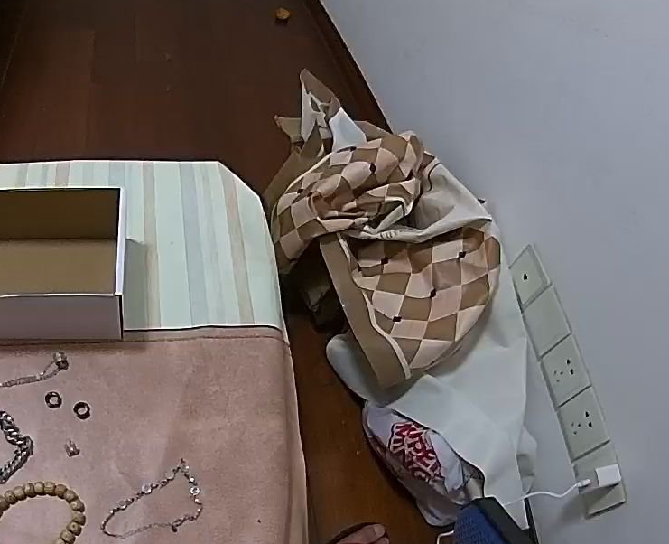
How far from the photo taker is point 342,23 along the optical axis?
1.594 meters

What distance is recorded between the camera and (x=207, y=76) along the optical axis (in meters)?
1.436

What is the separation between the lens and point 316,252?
0.902 meters

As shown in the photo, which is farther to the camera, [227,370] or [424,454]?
[424,454]

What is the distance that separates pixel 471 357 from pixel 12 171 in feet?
2.345

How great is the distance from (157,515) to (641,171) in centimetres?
70.3

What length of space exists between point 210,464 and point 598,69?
733mm

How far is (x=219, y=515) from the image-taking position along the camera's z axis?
385 millimetres

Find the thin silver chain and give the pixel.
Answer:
[155,501]

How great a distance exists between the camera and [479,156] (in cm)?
102.3

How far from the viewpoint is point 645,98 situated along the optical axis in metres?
0.640

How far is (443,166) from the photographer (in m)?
1.033

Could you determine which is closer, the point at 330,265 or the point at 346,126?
the point at 330,265

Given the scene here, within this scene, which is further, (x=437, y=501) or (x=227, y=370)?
(x=437, y=501)

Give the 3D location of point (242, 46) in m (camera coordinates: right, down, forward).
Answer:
(-0.250, -0.687, 1.577)

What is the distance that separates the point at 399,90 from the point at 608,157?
685mm

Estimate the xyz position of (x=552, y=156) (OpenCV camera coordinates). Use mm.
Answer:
(352, -188, 832)

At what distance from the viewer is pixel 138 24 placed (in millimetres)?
1532
